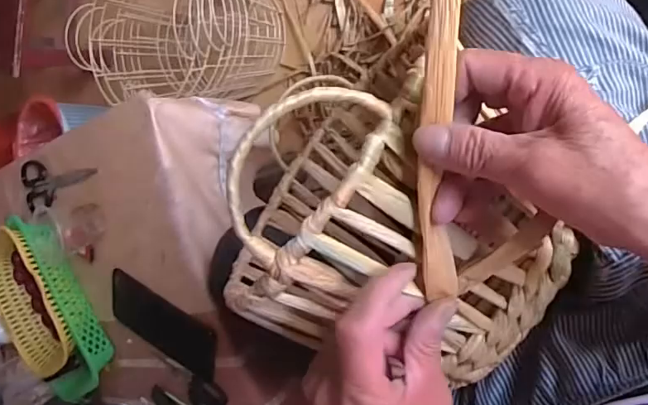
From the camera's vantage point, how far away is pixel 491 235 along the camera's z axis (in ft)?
0.957

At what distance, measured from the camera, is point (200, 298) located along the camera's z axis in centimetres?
54.8

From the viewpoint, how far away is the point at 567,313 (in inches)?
13.73

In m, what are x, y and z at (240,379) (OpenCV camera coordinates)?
(-0.106, 0.203, 0.561)

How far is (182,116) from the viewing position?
1.836 feet

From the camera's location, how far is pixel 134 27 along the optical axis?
0.848 metres

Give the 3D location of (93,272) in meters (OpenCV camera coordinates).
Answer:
(-0.312, 0.102, 0.625)

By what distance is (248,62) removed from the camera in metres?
0.804

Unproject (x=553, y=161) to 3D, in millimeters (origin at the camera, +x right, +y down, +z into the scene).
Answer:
(100, -16, 205)

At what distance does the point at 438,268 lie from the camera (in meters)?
0.277

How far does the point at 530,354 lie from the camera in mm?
360

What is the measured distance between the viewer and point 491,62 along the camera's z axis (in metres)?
0.229
